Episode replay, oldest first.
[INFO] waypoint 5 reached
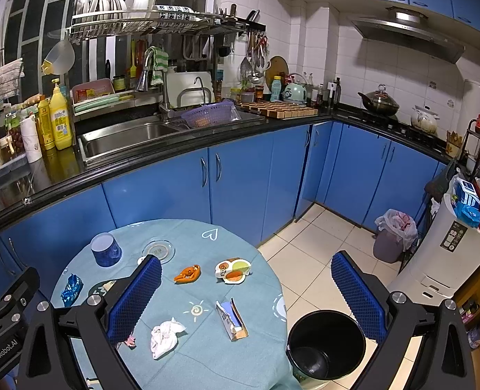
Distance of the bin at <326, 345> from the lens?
About 55.2 cm
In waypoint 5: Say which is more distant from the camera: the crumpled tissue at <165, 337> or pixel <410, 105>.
Pixel <410, 105>
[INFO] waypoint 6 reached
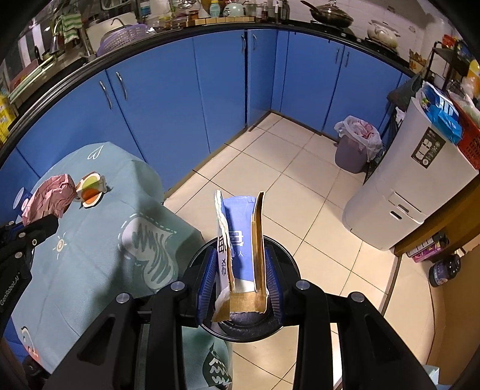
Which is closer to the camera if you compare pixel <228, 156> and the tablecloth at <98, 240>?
The tablecloth at <98, 240>
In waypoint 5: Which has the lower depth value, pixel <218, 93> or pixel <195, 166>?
Pixel <195, 166>
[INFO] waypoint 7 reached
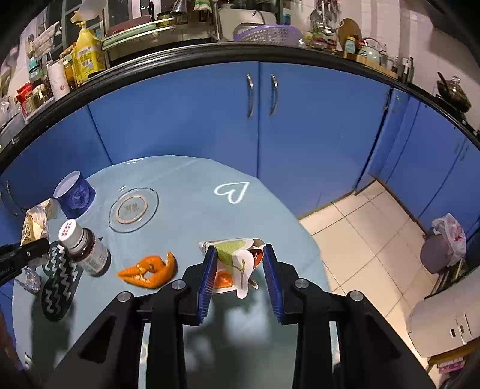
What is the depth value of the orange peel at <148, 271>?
About 16.8 cm
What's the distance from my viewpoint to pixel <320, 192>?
About 83.9 cm
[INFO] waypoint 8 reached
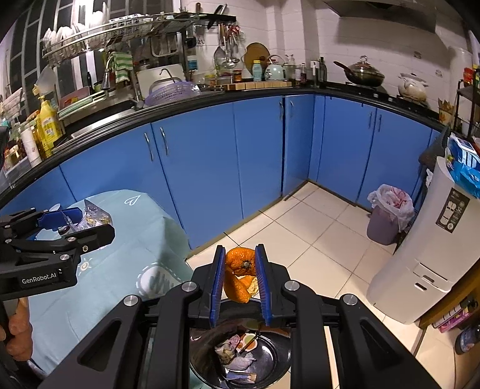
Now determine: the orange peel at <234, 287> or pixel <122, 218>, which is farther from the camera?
Pixel <122, 218>
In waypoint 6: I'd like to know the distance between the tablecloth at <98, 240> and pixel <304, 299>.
About 27.4 cm
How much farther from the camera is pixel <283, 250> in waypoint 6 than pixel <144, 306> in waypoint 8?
27.9 cm
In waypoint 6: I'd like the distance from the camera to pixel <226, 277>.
About 9.3 cm
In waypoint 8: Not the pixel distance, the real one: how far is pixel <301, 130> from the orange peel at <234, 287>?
About 124.0 cm
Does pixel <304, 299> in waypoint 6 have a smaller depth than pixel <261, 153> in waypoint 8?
Yes
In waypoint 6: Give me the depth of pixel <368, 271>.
About 70.6 cm
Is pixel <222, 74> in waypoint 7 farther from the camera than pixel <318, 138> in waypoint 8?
No
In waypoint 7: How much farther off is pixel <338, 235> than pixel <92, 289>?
About 71.2 cm
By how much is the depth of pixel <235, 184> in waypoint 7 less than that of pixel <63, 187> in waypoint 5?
14.0 cm
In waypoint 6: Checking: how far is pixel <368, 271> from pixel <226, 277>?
About 95.7 cm
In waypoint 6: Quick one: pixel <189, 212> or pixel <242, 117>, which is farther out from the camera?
Pixel <242, 117>
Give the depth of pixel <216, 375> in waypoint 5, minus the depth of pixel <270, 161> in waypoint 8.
-86.7 cm
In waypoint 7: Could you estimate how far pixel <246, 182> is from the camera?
About 26.4 cm
